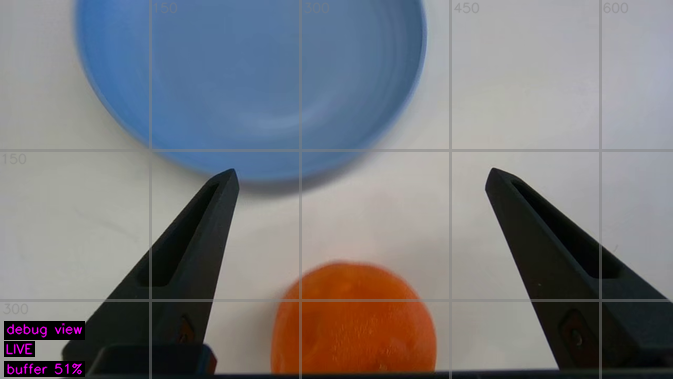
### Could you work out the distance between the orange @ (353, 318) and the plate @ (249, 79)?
about 15.7 cm

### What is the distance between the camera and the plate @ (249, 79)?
about 21.2 cm

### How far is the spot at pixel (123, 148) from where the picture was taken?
about 19.8 cm

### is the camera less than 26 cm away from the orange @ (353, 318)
yes

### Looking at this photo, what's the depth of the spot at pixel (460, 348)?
about 20.5 cm

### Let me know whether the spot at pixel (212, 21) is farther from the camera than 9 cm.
yes

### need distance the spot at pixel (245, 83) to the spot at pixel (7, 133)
about 13.5 cm

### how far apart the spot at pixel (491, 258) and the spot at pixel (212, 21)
about 23.5 cm

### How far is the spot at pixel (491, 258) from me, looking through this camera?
about 21.9 cm

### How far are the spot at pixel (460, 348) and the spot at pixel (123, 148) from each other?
about 23.5 cm

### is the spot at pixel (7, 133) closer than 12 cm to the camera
no

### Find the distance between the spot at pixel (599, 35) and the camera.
about 26.5 cm

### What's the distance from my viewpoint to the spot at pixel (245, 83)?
about 21.2 cm

